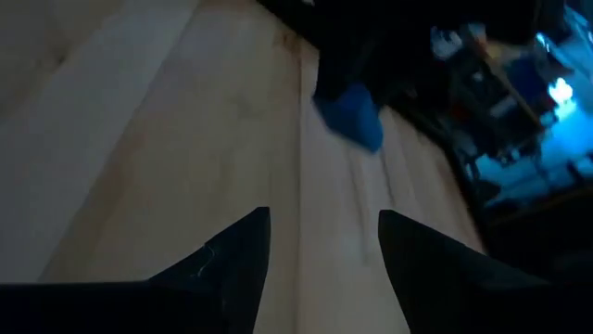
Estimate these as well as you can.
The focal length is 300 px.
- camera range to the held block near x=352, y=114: 161 millimetres
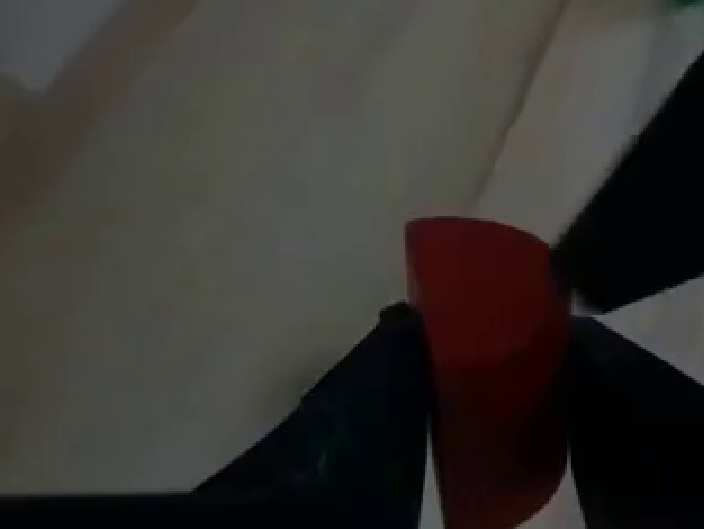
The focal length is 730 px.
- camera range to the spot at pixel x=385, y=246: 256 millimetres
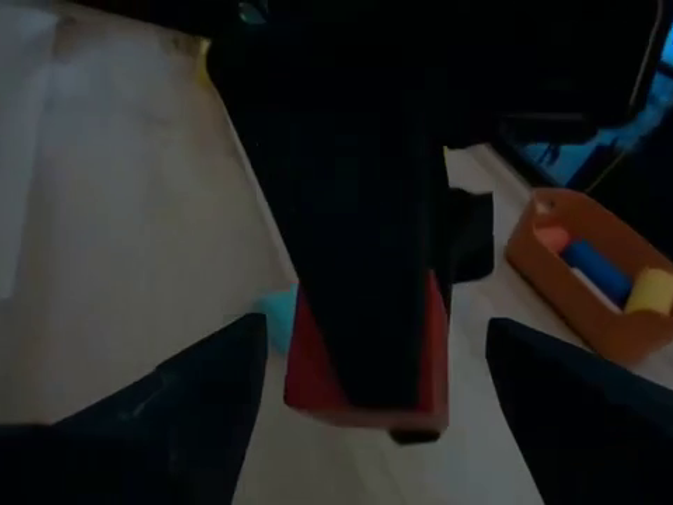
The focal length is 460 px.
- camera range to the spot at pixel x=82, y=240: 247 millimetres
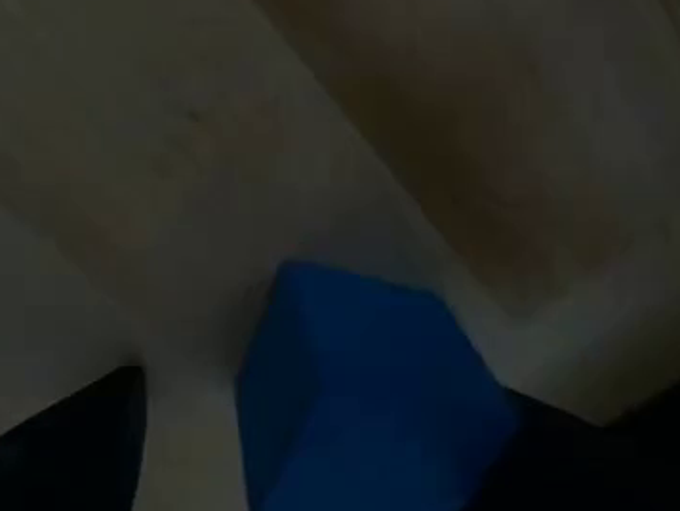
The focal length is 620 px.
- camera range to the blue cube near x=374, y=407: 84 millimetres
